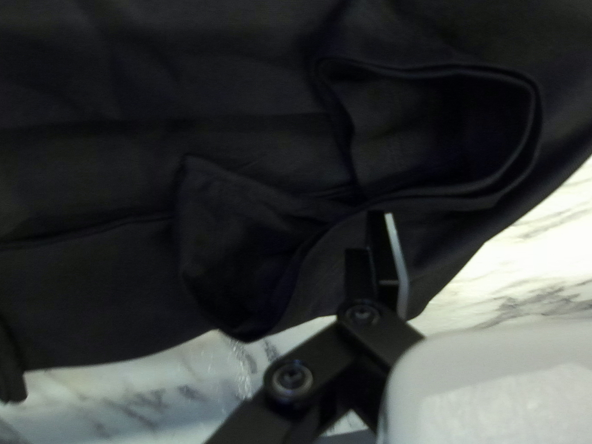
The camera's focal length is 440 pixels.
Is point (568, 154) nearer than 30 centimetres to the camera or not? yes
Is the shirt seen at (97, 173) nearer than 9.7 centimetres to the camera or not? no
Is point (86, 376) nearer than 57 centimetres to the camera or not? yes
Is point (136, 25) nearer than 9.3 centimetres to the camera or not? no
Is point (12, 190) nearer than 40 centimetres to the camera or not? yes
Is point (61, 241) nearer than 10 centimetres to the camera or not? no
